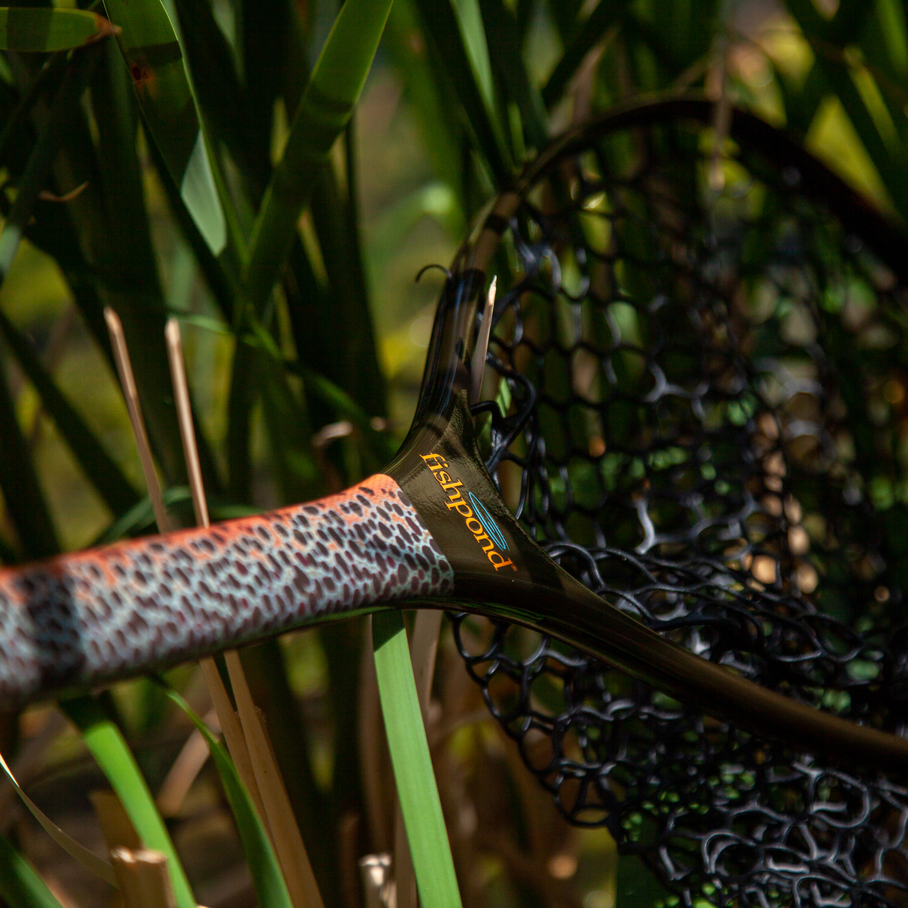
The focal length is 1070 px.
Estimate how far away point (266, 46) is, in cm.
45.0
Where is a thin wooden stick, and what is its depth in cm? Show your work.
Location: (166, 525)
Edge pixels: (104, 310), (264, 823)
Size in pixels = sqrt((264 - 104)^2 + (823 - 310)^2) = 537 px
True size ≈ 18.0 cm
Distance = focal length * true size / size in pixels = 1070 * 18.0 / 537 = 35.9 cm
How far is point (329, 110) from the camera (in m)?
0.392
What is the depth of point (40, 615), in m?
0.263
